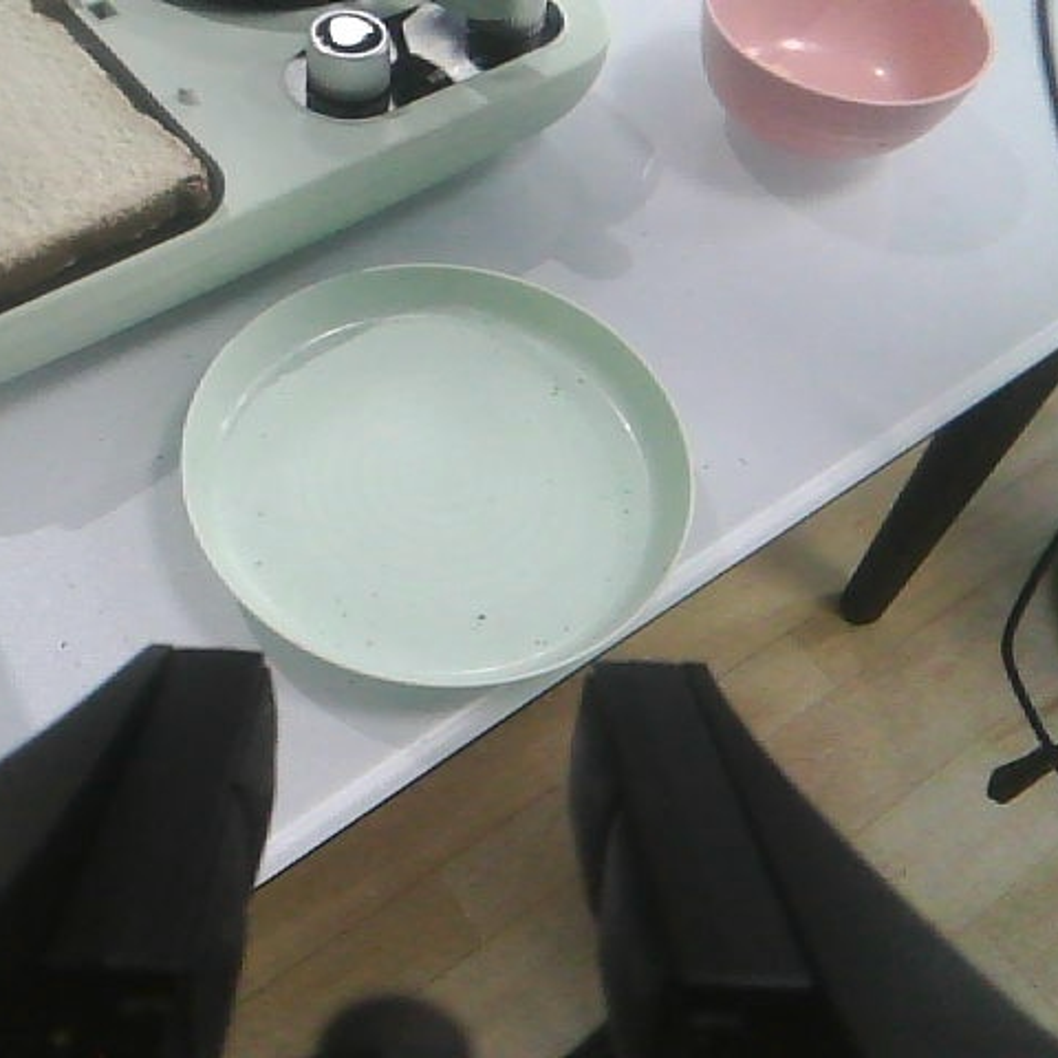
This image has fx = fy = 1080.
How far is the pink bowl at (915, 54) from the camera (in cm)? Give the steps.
Actual size ~ 12.1 cm
Edge pixels: (710, 79), (977, 79)
Apparent size = 977 - 710 = 267 px
Depth = focal length * actual size / apparent size = 1080 * 12.1 / 267 = 48.9 cm
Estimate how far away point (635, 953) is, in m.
0.084
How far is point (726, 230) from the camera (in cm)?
50.4
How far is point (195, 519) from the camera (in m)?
0.367
